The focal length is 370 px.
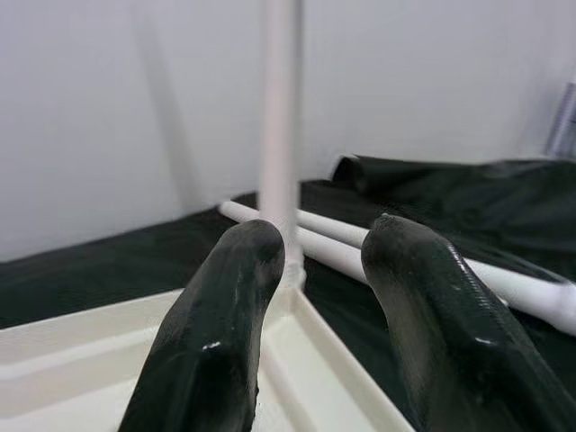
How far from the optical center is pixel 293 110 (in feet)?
0.895

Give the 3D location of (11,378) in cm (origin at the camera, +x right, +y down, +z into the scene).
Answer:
(-17.9, 10.4, 23.0)

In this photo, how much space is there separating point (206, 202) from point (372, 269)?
47.1cm

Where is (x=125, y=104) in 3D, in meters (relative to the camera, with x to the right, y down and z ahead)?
(-0.197, -0.131, 0.426)

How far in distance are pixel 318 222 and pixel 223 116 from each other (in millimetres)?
206

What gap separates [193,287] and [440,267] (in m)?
0.046

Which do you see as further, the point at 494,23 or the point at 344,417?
the point at 494,23

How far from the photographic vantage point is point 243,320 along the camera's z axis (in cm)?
6.2

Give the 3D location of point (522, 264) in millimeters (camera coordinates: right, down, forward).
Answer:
(251, 53, 394)

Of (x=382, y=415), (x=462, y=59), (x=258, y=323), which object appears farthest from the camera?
(x=462, y=59)

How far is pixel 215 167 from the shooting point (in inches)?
20.99

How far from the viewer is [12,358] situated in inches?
9.34

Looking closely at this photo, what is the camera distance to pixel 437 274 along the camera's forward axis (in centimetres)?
6.6

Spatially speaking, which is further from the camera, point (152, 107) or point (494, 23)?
point (494, 23)

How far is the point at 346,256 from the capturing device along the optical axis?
367 millimetres

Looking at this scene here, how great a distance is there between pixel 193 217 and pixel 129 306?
251 mm

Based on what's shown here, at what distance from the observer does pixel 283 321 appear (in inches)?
11.55

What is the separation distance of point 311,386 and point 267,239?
0.609 ft

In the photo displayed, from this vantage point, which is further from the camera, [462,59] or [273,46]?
[462,59]

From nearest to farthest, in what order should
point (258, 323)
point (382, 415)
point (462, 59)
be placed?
point (258, 323) → point (382, 415) → point (462, 59)

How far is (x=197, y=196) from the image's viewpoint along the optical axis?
52.6 cm

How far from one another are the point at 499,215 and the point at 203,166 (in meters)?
0.426

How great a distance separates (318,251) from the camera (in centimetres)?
39.1
